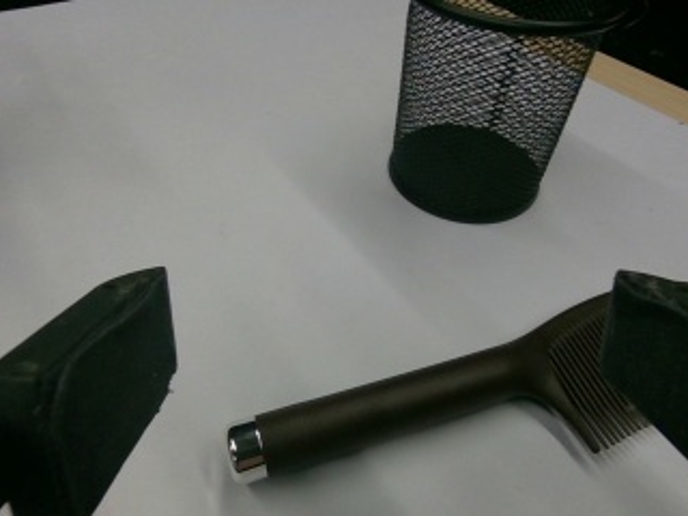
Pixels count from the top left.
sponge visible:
0.
pixel of the comb:
(x=452, y=398)
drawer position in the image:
No drawer visible.
